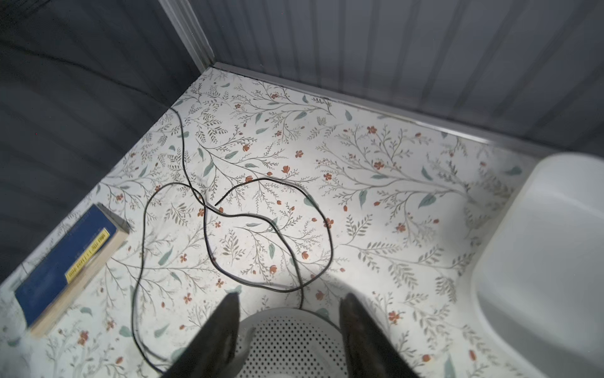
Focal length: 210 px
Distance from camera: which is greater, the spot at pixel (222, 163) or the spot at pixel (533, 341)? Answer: The more distant is the spot at pixel (222, 163).
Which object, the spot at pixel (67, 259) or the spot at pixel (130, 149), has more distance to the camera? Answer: Looks like the spot at pixel (130, 149).
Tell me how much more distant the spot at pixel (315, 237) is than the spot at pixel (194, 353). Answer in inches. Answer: The gap is 10.8 inches.
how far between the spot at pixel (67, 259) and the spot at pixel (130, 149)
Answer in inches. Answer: Straight line: 9.6 inches.
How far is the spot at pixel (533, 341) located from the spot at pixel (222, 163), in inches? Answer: Around 19.9 inches, point to point.
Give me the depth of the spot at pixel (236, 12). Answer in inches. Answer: I'd estimate 18.8 inches.
